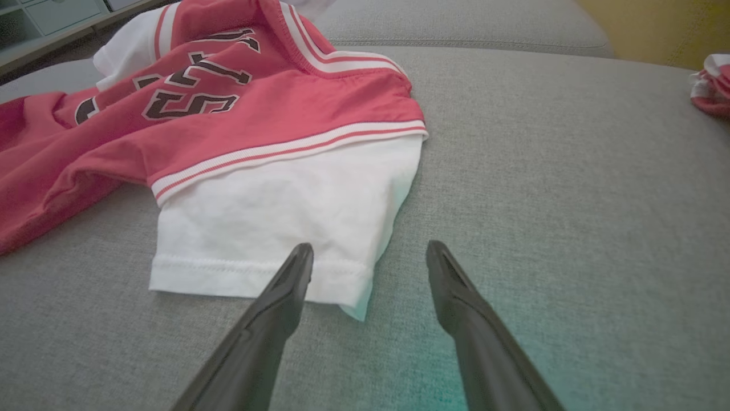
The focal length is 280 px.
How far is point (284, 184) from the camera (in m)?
0.14
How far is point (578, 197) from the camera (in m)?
0.15
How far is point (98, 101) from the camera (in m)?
0.19
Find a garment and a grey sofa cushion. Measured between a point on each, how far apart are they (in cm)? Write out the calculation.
Garment: pixel (236, 116), depth ~ 19.2 cm
Grey sofa cushion: pixel (546, 26), depth ~ 43.9 cm
Offset in the image plane ~ 45.5 cm
Depth offset = 43.9 - 19.2 = 24.7 cm
Total distance = sqrt(offset in the image plane**2 + depth offset**2) = sqrt(45.5**2 + 24.7**2) = 51.8 cm
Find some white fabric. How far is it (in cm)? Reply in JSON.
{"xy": [323, 198], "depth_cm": 13.5}
